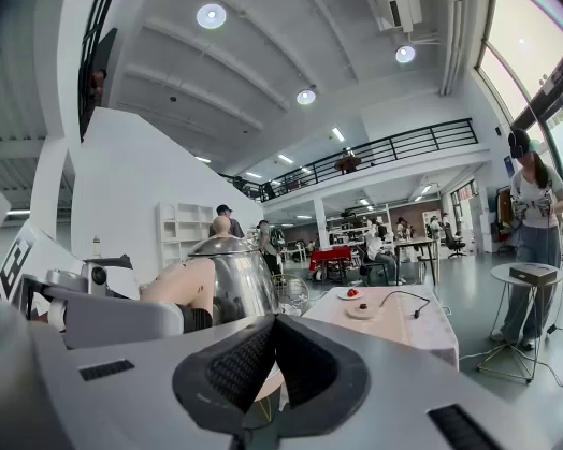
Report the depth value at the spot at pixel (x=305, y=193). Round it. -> 544 cm
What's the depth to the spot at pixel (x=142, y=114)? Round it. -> 386 cm
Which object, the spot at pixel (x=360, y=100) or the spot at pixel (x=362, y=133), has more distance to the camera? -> The spot at pixel (x=362, y=133)
